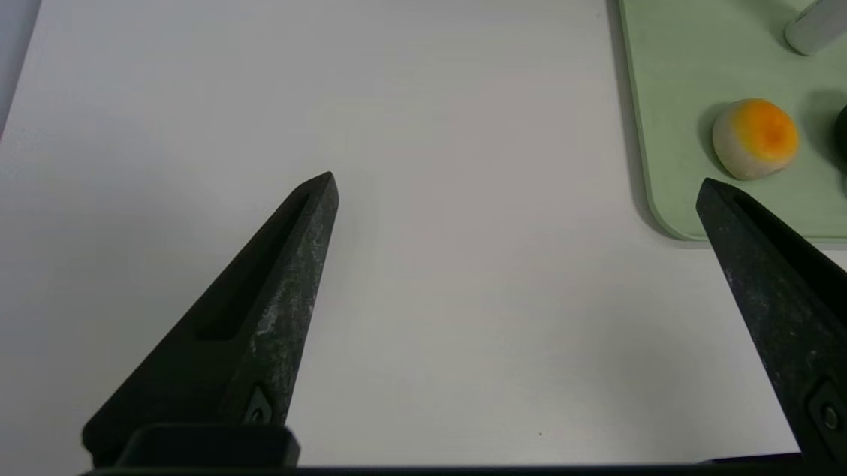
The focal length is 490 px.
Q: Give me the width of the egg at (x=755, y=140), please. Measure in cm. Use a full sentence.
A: Side to side, the width of the egg at (x=755, y=140) is about 6 cm.
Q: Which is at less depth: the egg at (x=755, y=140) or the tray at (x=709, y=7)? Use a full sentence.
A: Of the tray at (x=709, y=7) and the egg at (x=755, y=140), the one nearer the lens is the egg.
